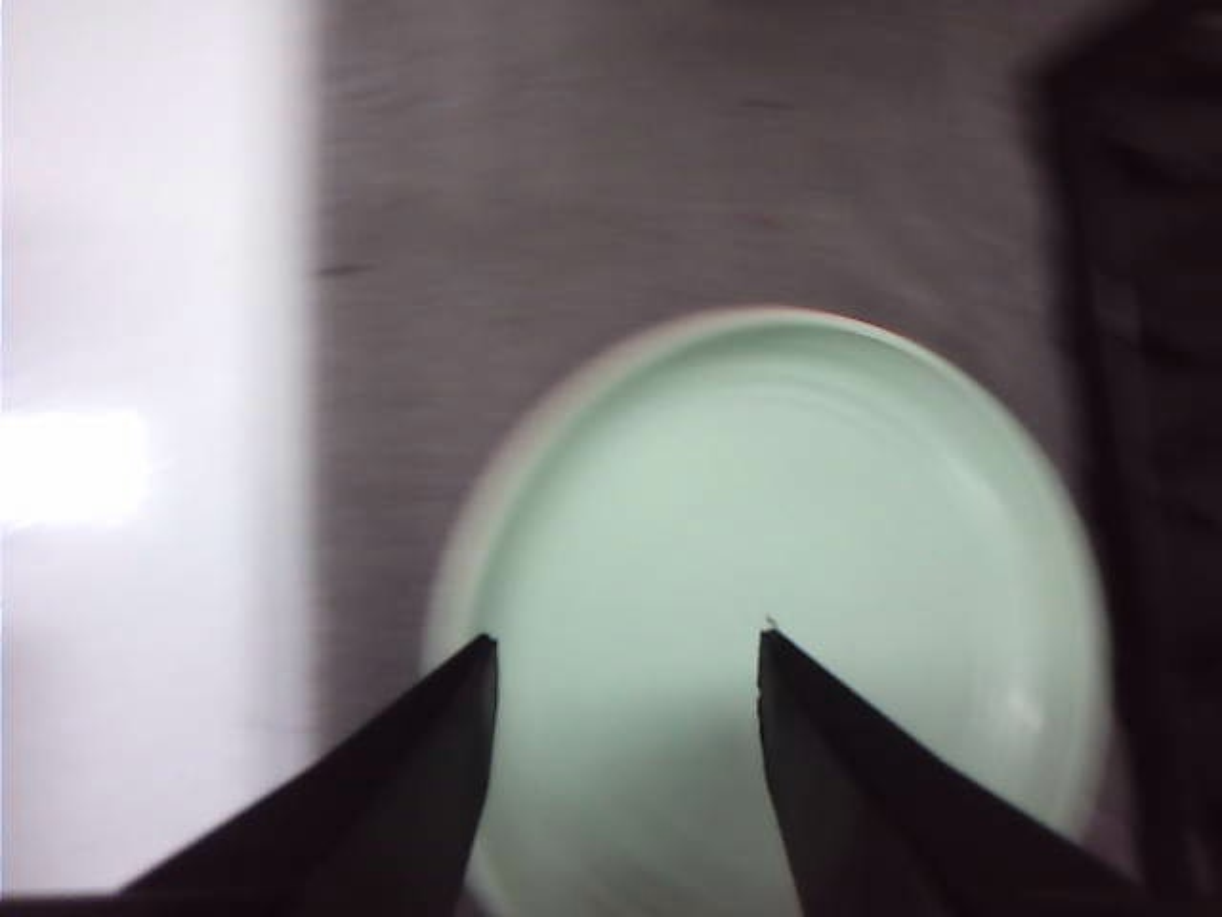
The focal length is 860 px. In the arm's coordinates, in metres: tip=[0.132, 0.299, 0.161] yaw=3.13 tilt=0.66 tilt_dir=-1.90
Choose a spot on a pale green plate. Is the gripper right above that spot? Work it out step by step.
Pale green plate: pixel (749, 469)
Where the gripper would land: (516, 668)
Error right in the picture ≈ 0.071 m
Error up in the picture ≈ 0.063 m
Picture right, in the arm's axes = (cos(yaw), sin(yaw)) = (cos(3.13), sin(3.13)) = (-1.000, 0.012)
Picture up, in the arm's axes = (-sin(yaw), cos(yaw)) = (-0.012, -1.000)
Move = error right * picture right + error up * picture up = 0.071 * (-1.000, 0.012) + 0.063 * (-0.012, -1.000) = (-0.072, -0.062) m
Target = tip + move = (0.132, 0.299) + (-0.072, -0.062) = (0.060, 0.237) m
Distance to move = sqrt((-0.072)^2 + (-0.062)^2) = 0.095 m
Lined up (within 0.02 m)? 0.095 >= 0.02, so no
